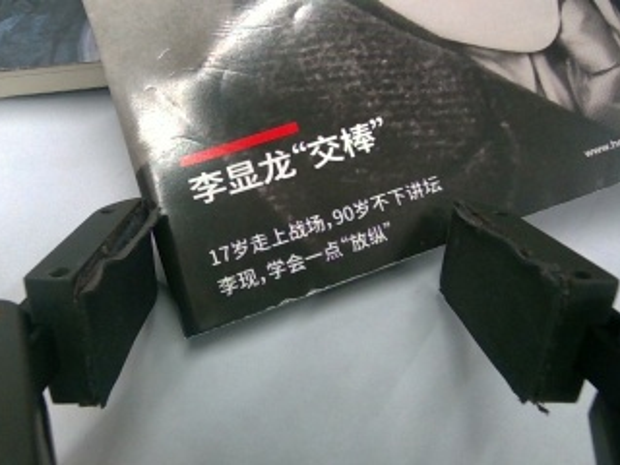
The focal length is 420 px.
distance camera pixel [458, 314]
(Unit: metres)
Estimated at 0.090 metres.
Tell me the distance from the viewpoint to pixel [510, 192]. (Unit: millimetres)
The camera is 98 millimetres from pixel [510, 192].
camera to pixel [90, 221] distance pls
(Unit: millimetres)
About 74 millimetres.
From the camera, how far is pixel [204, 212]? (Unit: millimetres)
Pixel [204, 212] sits about 83 millimetres away.
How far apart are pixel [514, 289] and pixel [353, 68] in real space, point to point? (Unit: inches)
Somewhere around 2.2 inches.
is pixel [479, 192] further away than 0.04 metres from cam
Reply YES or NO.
YES
